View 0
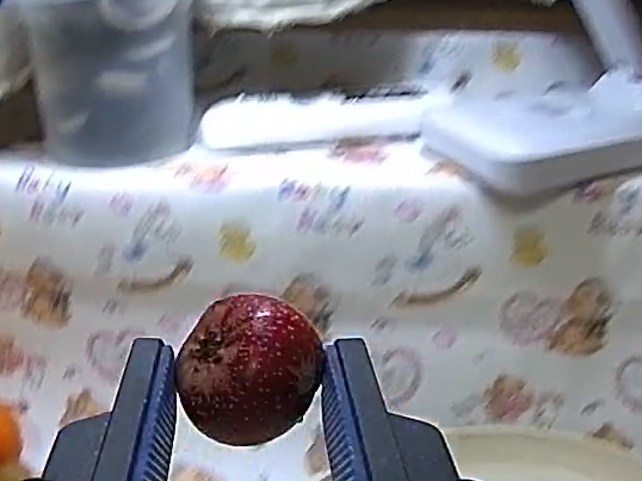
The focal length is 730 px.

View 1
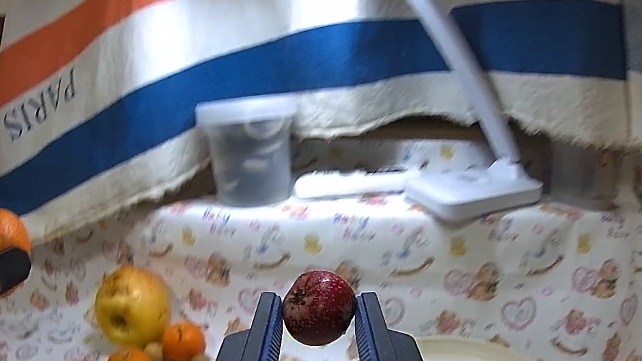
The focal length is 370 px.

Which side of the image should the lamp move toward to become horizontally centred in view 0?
left
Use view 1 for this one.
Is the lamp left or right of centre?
right
